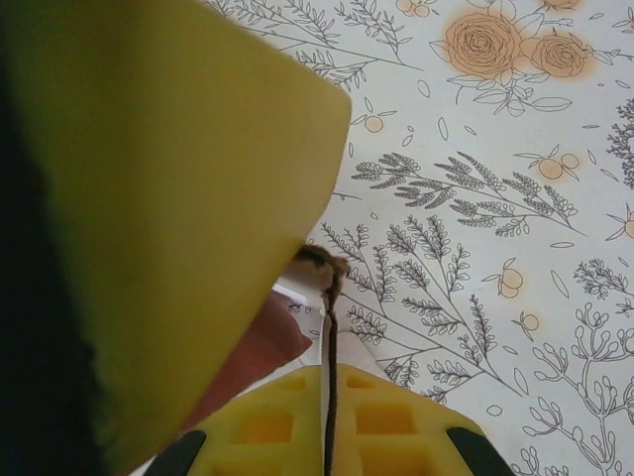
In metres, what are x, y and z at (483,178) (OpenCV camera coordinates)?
(0.080, -0.029, 0.188)

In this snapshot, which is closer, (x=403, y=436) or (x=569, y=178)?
(x=403, y=436)

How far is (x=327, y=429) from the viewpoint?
0.206 ft

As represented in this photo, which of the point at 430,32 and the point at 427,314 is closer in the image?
the point at 427,314

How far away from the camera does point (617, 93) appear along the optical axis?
0.20 m

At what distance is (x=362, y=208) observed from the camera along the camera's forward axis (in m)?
0.18

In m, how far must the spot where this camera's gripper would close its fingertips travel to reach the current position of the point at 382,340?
0.08

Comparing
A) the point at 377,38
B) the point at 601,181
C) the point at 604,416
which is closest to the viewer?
the point at 604,416

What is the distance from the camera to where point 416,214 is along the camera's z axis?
0.18 meters

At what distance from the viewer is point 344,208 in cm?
18.5

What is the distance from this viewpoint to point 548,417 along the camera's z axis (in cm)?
16.1

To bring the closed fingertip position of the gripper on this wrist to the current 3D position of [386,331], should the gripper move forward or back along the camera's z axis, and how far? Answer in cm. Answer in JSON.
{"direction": "forward", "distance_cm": 7.7}

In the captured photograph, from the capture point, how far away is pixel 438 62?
20.5 cm

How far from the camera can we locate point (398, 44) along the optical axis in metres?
0.21

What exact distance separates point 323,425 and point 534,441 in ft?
0.46

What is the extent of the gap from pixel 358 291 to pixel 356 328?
0.65 inches

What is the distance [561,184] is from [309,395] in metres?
0.17

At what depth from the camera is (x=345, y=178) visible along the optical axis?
0.19 metres

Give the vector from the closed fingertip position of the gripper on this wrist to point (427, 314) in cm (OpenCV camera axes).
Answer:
(4.7, -0.1, 7.9)

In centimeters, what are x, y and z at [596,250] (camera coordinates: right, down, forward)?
(12.9, 0.6, 17.9)

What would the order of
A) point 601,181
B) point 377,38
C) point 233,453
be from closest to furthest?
point 233,453, point 601,181, point 377,38

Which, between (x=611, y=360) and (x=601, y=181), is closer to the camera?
(x=611, y=360)

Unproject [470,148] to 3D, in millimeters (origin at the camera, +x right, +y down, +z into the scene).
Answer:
(75, -45, 192)

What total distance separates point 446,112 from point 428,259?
7.8 centimetres

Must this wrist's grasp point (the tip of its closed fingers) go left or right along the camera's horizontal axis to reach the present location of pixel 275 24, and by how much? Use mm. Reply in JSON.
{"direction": "left", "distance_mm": 25}

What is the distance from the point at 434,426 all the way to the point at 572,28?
9.40 inches

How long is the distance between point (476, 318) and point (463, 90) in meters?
0.12
